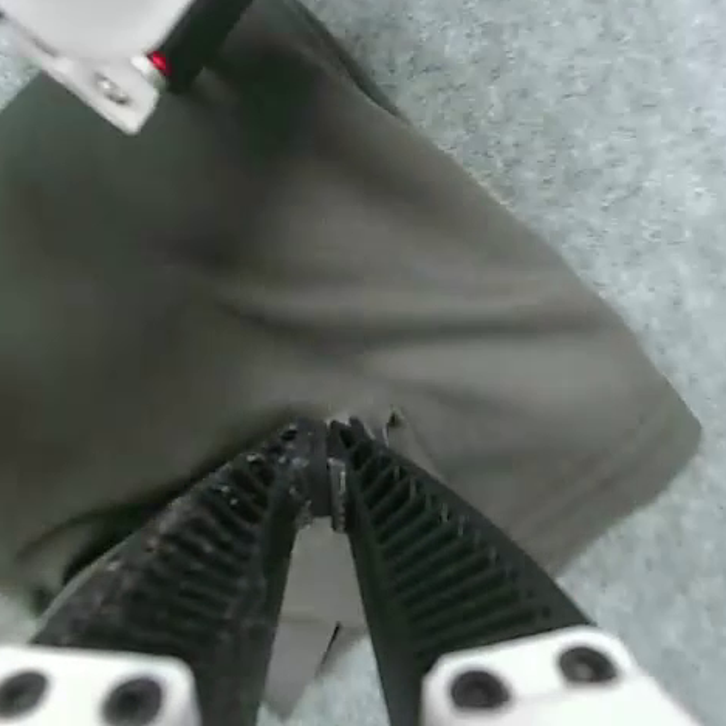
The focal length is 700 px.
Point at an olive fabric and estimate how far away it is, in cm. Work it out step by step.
Position in the image: (118, 304)
Opposite edges: (36, 603), (459, 169)
Size in the image = √((459 - 36)² + (603 - 169)²) = 606 px
True size ≈ 16.7 cm
Distance from the camera = focal length · true size / size in the image = 700 · 16.7 / 606 = 19.3 cm
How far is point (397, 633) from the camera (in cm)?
8.6
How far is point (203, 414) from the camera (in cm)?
19.0
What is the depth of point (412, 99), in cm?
19.4
